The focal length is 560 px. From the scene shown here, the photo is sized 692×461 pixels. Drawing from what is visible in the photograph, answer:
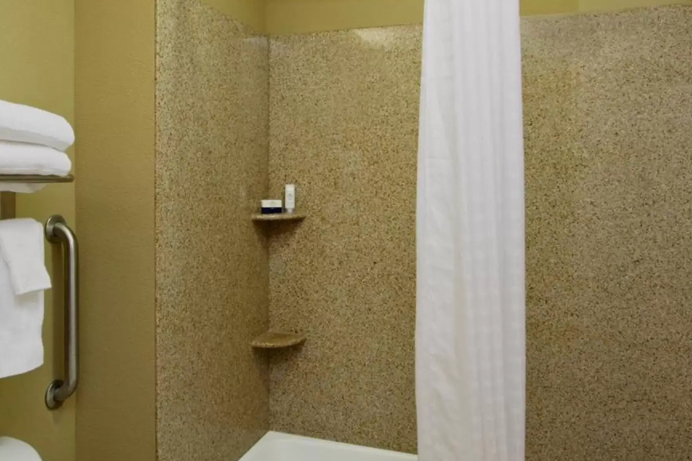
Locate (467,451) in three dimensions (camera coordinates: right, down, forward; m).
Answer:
(0.27, 0.50, 1.31)

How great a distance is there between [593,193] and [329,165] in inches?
35.8

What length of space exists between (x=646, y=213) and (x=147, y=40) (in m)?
1.61

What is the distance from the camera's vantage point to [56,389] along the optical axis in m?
1.50

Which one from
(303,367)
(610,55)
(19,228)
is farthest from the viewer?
(303,367)

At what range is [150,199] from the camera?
1.52 metres

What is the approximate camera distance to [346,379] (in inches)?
85.1

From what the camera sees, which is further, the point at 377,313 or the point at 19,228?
the point at 377,313

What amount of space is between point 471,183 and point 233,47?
1.09m

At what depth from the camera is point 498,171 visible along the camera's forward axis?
127cm

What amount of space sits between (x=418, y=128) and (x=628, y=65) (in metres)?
0.68

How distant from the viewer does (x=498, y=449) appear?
4.24 ft

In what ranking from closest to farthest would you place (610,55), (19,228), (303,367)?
1. (19,228)
2. (610,55)
3. (303,367)

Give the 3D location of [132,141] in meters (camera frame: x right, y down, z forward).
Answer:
(-0.60, -0.25, 1.52)

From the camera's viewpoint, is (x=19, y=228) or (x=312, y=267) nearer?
(x=19, y=228)

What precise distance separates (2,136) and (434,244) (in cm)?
96

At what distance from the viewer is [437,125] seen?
131cm

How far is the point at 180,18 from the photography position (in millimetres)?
1595

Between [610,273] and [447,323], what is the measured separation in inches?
33.8

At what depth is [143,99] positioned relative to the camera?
4.92 feet

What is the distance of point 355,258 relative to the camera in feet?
6.98

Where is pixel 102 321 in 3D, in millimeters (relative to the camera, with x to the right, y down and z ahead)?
(-700, 258, 1560)

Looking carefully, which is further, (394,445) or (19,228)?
(394,445)
